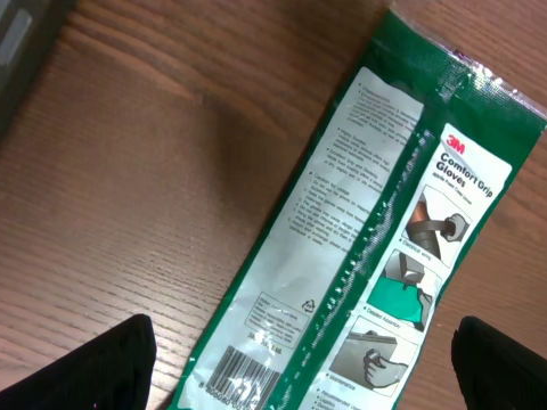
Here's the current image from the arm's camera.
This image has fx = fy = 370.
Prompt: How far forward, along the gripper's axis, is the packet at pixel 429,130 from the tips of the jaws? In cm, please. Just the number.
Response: 17.1

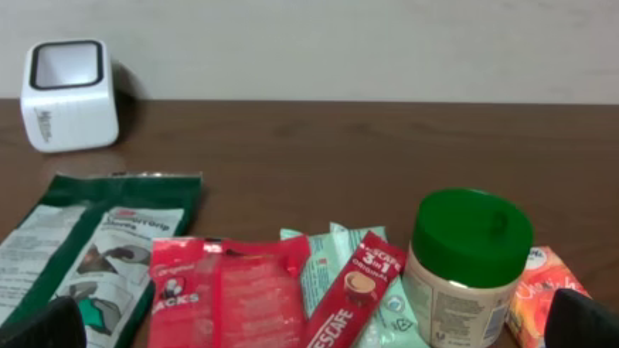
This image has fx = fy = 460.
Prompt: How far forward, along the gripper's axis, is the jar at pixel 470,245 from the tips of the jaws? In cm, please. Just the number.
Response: 13.6

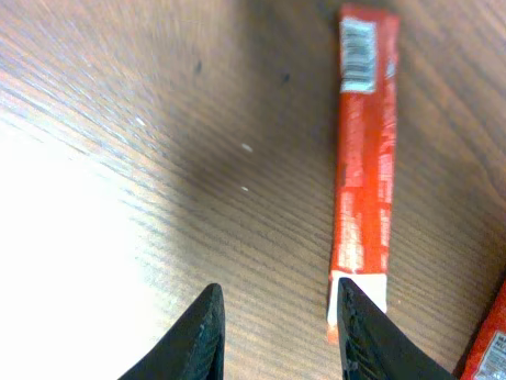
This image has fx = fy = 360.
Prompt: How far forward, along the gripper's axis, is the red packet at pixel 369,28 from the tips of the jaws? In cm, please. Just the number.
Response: 10.8

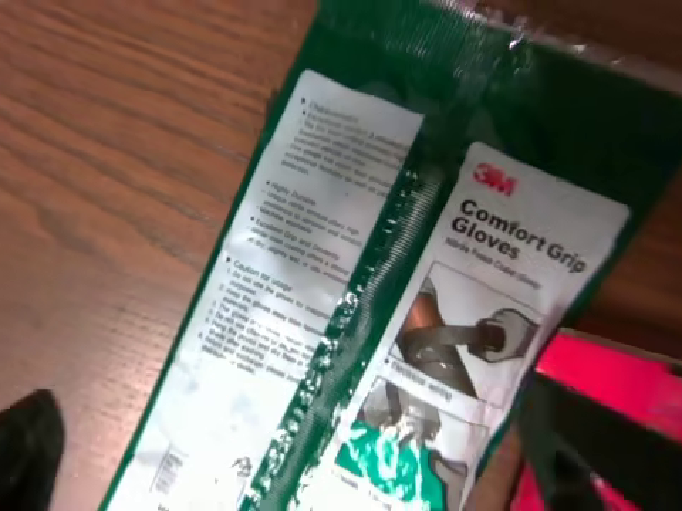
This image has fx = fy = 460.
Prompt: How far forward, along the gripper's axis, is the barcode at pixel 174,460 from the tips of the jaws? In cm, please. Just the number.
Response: 6.2

